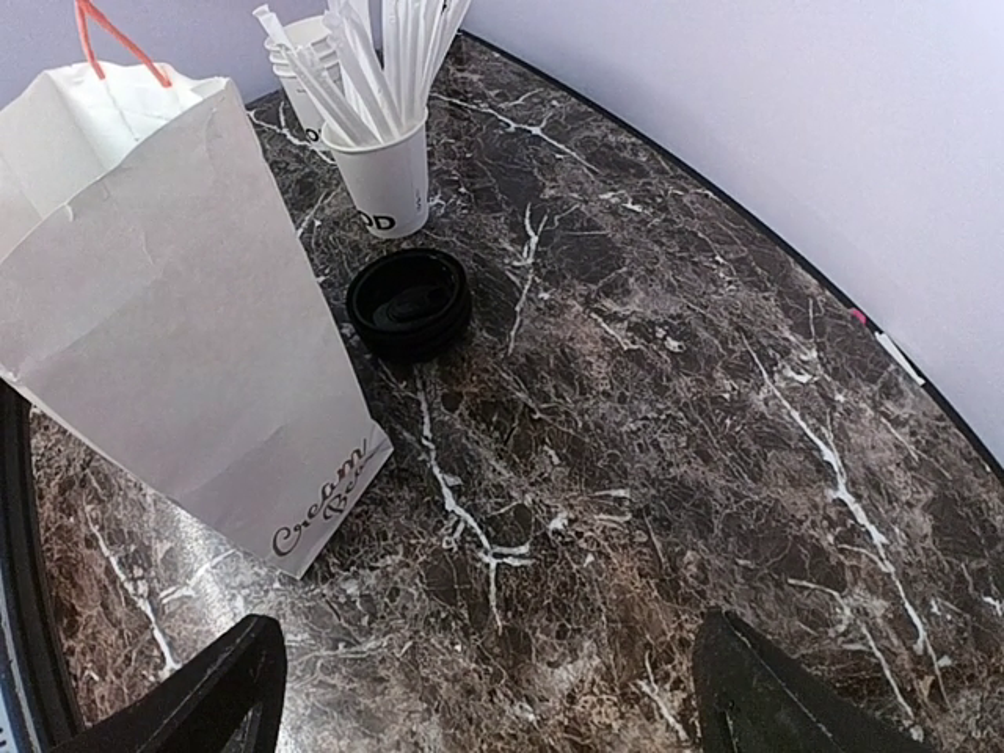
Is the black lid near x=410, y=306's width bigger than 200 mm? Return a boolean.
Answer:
false
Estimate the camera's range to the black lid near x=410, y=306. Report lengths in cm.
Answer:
39.6 cm
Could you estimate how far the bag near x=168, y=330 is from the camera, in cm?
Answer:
16.1 cm
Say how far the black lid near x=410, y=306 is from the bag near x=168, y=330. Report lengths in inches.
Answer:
9.6 in
